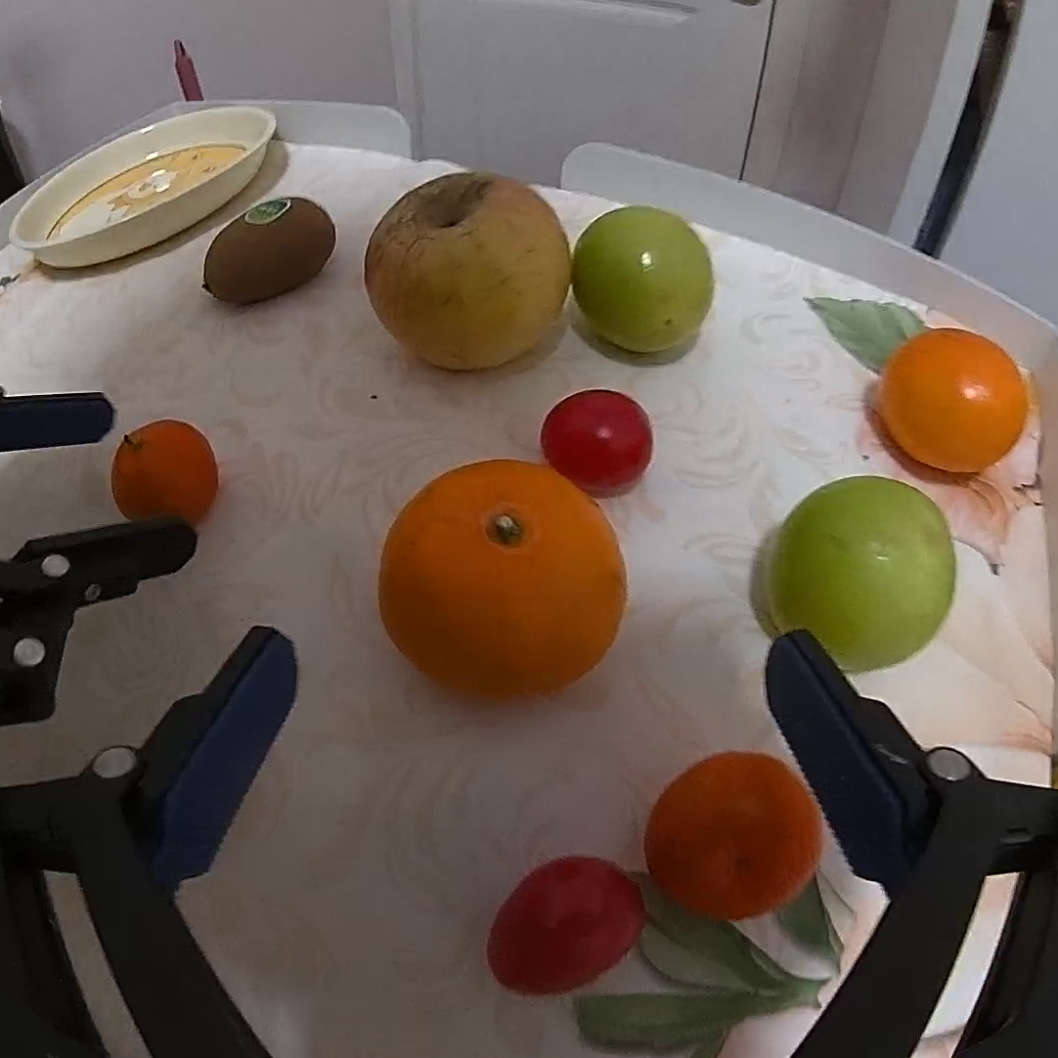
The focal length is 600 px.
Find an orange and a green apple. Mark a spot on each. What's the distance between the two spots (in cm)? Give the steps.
Orange: pixel (501, 569), depth ~ 11.4 cm
Green apple: pixel (641, 269), depth ~ 19.0 cm
Offset in the image plane ~ 9.6 cm
Depth offset = 19.0 - 11.4 = 7.6 cm
Total distance = sqrt(offset in the image plane**2 + depth offset**2) = sqrt(9.6**2 + 7.6**2) = 12.2 cm
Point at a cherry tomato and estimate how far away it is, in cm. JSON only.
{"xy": [576, 913], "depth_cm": 8.9}
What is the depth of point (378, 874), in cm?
11.1
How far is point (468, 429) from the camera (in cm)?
19.5
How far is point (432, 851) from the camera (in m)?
0.115
